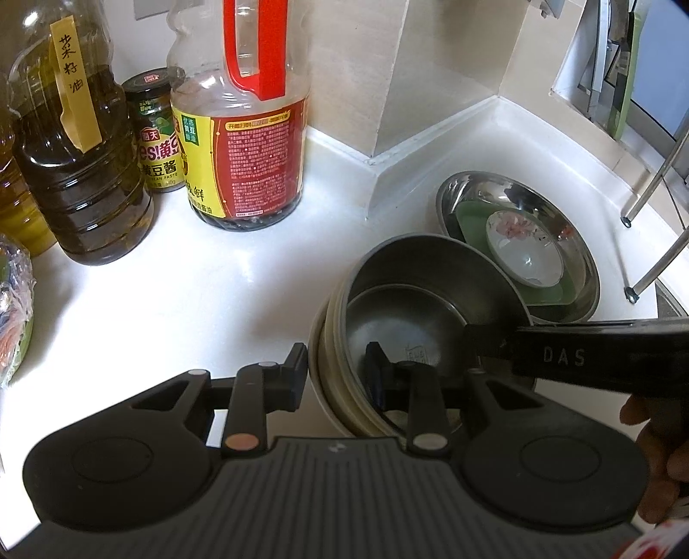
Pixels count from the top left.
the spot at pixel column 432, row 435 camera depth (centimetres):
6
